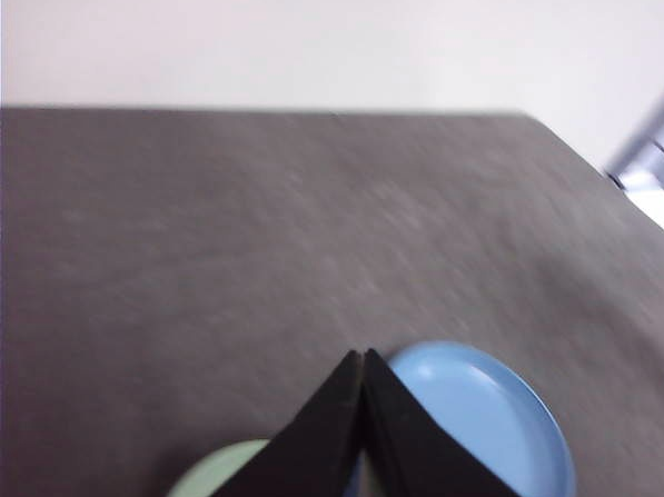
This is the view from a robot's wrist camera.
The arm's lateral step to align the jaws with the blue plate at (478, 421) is 11.0 cm right.
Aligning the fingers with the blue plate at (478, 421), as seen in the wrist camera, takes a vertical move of 26.3 cm down.
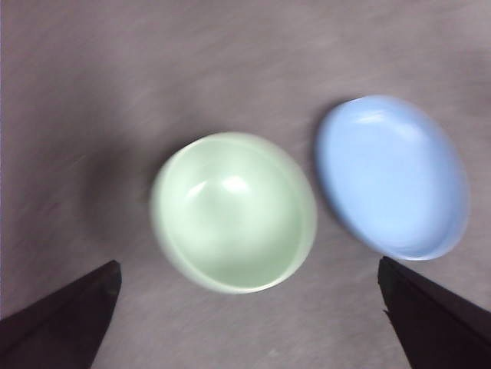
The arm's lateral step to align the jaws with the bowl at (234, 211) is 1.8 cm left.
